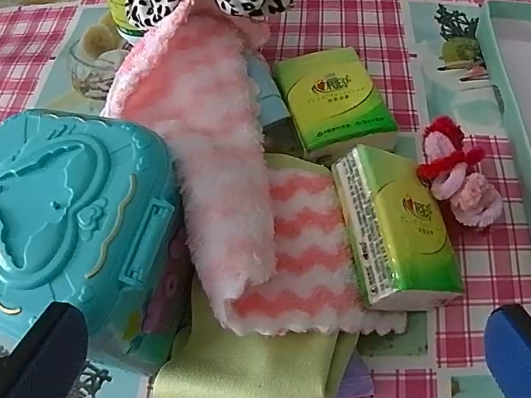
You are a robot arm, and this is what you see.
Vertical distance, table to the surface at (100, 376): 0 inches
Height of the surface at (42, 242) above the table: 3 inches
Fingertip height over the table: 3 inches
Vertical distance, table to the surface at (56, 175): 3 inches
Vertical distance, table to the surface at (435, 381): 0 inches
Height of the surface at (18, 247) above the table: 3 inches
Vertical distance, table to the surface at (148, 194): 3 inches
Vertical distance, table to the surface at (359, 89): 1 inch
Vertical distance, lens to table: 8 inches
